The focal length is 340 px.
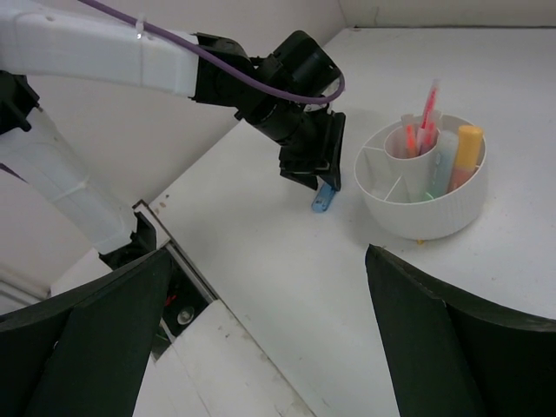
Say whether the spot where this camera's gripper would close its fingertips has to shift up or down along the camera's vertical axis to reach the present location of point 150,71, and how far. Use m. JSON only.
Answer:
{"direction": "up", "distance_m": 0.158}

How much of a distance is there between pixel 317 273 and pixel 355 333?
0.101m

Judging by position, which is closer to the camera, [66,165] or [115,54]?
[115,54]

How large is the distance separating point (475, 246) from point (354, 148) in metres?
0.270

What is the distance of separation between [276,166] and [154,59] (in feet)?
1.182

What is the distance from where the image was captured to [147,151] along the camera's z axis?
2.548 feet

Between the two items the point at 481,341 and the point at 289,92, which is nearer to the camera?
the point at 481,341

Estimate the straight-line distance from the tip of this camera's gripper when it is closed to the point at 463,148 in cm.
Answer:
27.7

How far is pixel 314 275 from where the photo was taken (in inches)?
18.68

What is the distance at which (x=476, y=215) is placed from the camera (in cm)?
39.9

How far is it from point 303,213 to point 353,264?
13.4 centimetres

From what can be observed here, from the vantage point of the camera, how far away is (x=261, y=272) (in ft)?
1.706

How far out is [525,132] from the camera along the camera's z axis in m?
0.466

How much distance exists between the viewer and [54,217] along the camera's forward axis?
0.714 meters

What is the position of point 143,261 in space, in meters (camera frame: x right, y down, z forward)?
(-0.049, 0.018, 0.124)

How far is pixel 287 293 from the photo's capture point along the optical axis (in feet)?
1.559

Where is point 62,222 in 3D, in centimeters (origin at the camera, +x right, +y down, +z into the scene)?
(-46.5, 2.5, 72.6)

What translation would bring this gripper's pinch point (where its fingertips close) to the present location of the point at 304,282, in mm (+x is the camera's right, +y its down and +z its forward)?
(39, 80, 325)

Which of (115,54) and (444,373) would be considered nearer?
(444,373)

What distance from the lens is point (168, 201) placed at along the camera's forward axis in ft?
2.507

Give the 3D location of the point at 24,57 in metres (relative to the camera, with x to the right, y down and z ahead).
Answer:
(-0.228, -0.137, 0.303)

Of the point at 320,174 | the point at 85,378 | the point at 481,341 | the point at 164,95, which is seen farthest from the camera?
the point at 164,95

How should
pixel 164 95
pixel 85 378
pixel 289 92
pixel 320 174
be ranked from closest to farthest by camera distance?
pixel 85 378 → pixel 289 92 → pixel 320 174 → pixel 164 95

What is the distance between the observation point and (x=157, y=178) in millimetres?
813

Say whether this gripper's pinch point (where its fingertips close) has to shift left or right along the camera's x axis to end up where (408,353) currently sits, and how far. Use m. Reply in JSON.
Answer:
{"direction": "right", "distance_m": 0.043}

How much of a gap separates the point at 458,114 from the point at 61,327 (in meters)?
0.600

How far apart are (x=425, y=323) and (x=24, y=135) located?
0.411 metres
